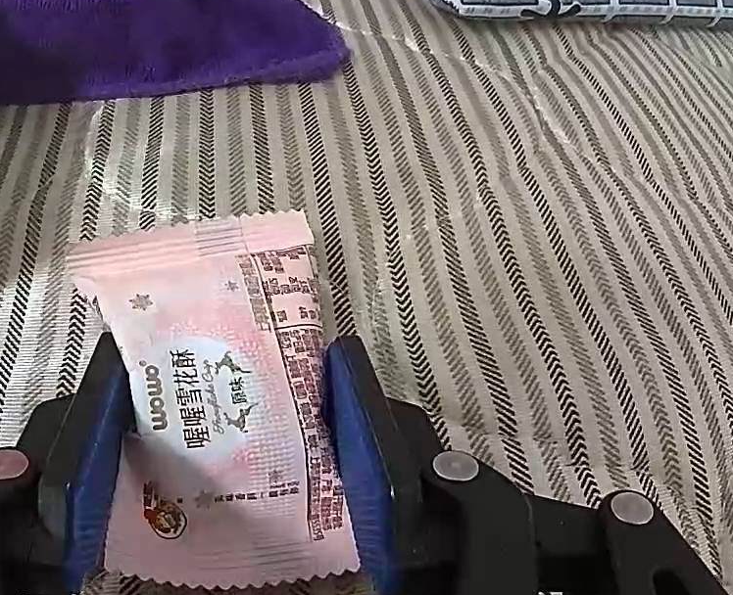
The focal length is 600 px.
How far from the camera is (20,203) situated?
0.478 feet

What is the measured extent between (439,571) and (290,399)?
0.145 feet

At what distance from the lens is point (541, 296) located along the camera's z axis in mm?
152

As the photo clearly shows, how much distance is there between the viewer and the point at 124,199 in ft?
0.496

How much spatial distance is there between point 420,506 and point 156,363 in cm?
5.2

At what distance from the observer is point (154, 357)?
0.329 ft

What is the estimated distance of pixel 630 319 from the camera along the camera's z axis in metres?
0.152

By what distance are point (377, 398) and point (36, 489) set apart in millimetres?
54

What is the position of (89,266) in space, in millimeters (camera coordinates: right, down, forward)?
(-50, -5, 103)

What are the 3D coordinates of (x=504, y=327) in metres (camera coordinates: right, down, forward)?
(0.034, 0.008, 0.146)

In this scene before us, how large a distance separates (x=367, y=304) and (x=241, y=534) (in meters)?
0.063

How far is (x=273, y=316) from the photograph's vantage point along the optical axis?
107mm

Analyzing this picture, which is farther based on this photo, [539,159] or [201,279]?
[539,159]

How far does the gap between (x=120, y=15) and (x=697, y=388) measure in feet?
0.630

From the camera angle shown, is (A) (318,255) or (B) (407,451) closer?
(B) (407,451)

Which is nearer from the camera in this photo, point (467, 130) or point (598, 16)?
point (467, 130)

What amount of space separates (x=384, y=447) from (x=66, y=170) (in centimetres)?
12.5

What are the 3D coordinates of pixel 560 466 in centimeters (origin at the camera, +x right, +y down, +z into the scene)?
(4.4, 3.8, 12.7)

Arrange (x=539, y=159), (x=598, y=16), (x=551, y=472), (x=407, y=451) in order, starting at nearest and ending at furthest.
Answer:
1. (x=407, y=451)
2. (x=551, y=472)
3. (x=539, y=159)
4. (x=598, y=16)

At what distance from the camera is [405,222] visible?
159mm

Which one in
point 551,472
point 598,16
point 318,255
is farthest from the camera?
point 598,16

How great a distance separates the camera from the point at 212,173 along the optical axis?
0.160m

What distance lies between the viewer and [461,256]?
156 mm
